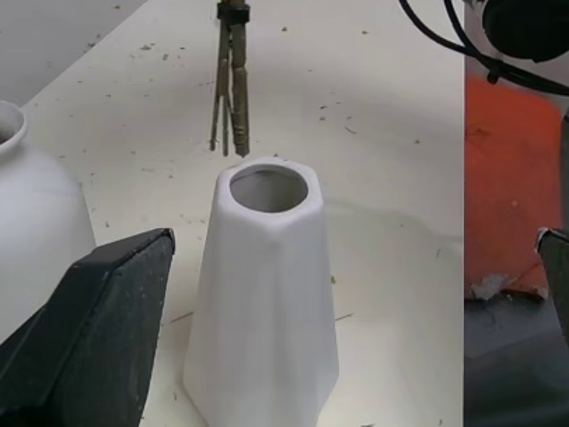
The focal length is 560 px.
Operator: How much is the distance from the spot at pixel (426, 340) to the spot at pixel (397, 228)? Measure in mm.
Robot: 94 millimeters
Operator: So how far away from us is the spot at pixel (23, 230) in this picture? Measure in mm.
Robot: 232 millimeters
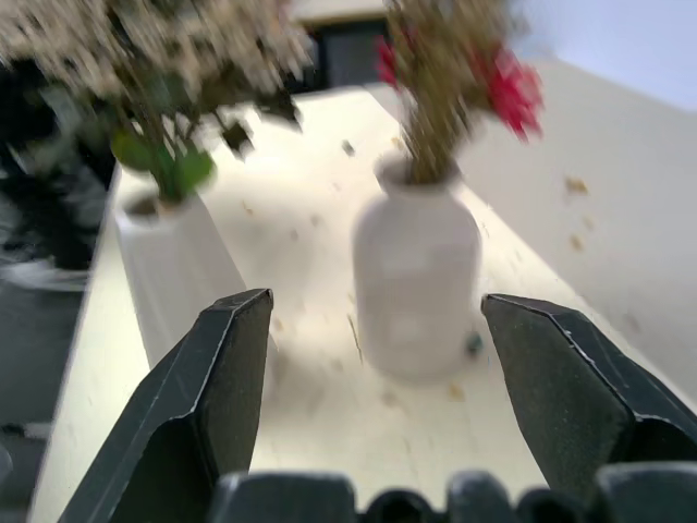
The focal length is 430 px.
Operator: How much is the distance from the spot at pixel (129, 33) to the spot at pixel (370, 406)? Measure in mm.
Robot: 236 millimeters
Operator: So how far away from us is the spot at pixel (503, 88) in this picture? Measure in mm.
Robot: 190 millimeters
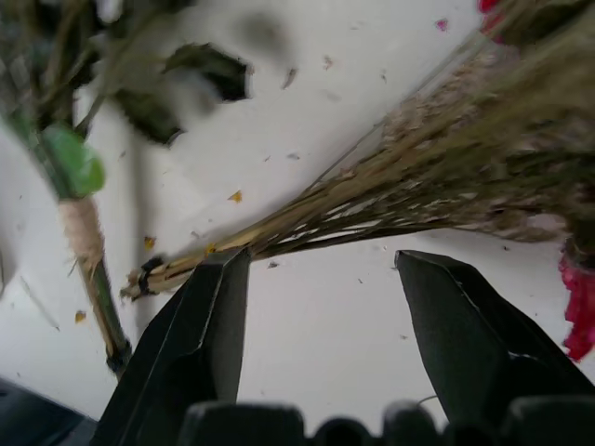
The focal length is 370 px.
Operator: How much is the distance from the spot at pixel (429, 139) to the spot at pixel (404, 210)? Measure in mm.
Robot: 22 millimeters
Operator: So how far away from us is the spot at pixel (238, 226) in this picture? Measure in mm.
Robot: 147 millimeters
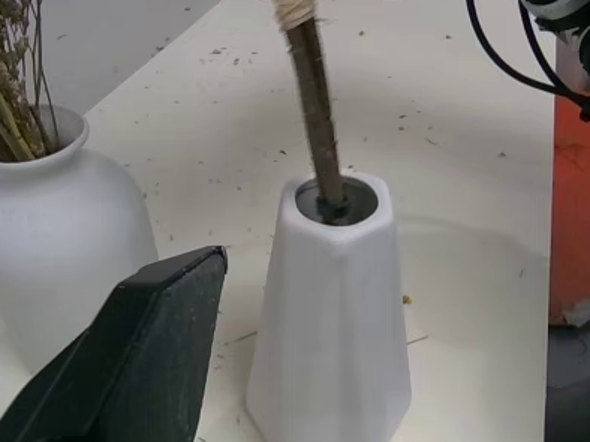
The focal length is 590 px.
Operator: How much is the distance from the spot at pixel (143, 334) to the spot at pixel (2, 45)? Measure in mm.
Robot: 187 millimeters
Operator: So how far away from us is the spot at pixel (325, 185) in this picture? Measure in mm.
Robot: 190 millimeters
